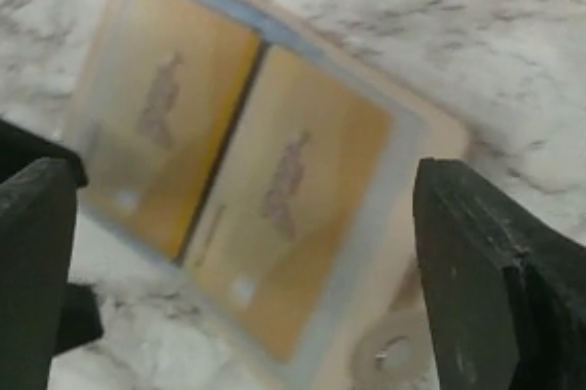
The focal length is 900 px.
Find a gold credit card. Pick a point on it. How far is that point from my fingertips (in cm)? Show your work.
Where the fingertips would meet: pixel (246, 176), depth: about 14.9 cm
Gold credit card: pixel (308, 143), depth: about 27.3 cm
Ahead = object depth - fingertip depth = 27.3 - 14.9 = 12.4 cm
Right of the fingertips: about 1.3 cm
Down from the fingertips: about 0.5 cm
Straight-line distance = sqrt(ahead^2 + right^2 + down^2) = sqrt(12.4^2 + 1.3^2 + 0.5^2) = 12.5 cm
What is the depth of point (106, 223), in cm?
32.5
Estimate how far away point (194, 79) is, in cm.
30.1
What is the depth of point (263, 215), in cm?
28.2
